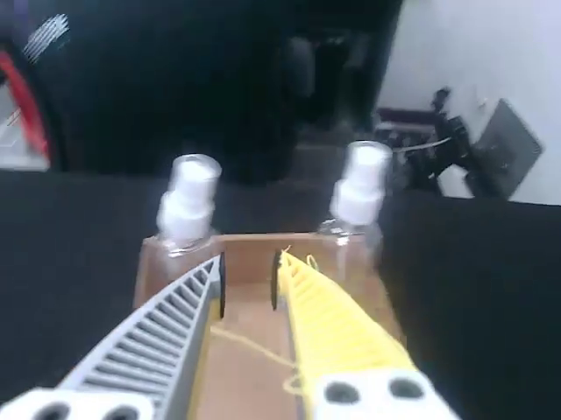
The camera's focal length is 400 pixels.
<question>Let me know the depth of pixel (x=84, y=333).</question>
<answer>~0.29 m</answer>
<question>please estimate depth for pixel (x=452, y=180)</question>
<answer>~1.36 m</answer>
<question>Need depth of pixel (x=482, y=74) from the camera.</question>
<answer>~1.39 m</answer>
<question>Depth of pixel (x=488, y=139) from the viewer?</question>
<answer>~1.31 m</answer>
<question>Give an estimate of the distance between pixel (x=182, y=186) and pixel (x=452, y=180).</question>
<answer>~1.34 m</answer>
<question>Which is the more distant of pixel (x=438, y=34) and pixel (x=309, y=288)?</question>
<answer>pixel (x=438, y=34)</answer>
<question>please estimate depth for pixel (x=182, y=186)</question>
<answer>~0.19 m</answer>
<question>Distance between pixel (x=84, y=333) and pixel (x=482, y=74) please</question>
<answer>~1.51 m</answer>
